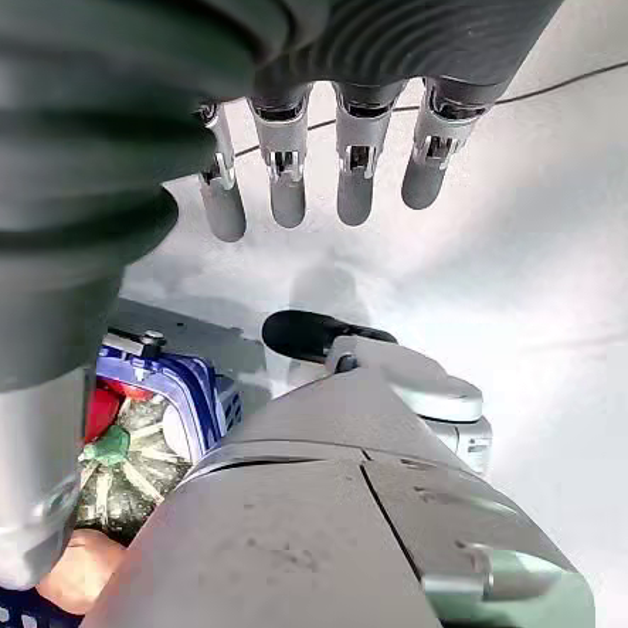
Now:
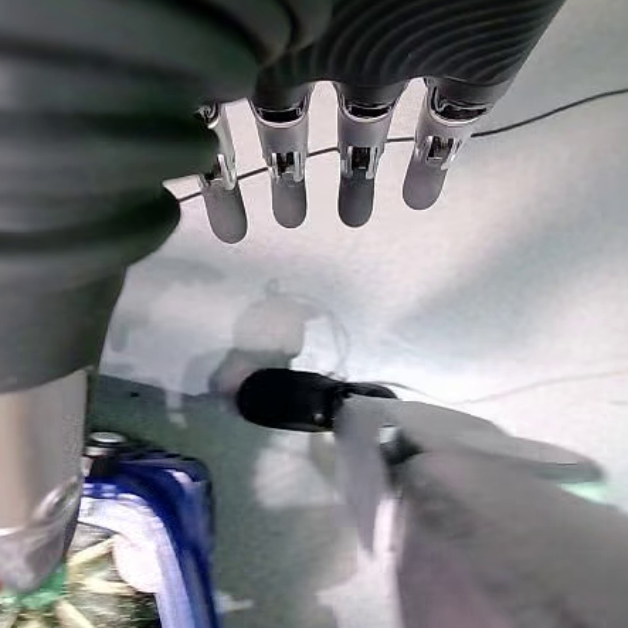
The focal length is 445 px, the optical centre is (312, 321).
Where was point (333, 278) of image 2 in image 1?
[401, 293]
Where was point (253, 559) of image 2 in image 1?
hidden
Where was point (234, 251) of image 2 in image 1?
[311, 299]
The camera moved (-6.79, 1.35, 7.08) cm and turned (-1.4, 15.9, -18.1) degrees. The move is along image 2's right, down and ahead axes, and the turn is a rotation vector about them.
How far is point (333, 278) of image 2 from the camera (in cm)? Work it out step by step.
In image 1: (401, 293)
Lens distortion: small
With the camera's turn undone = (401, 293) rotated by (1.4, -15.9, 18.1) degrees = (284, 292)
Disparity in x = 284 - 333 = -49 px
Pixels from centre = 284 - 312 = -28 px
Depth = (focal length × move right - pixels from centre × move ahead) / disparity = (445 × (-6.79) - (-28) × 7.08) / (-49) = (-3021.55 - (-198.24)) / (-49) = -2823.31 / (-49) = 57.6 cm
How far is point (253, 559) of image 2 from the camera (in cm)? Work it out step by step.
In image 1: hidden, so can't triangulate
Depth ≈ 53.7 cm
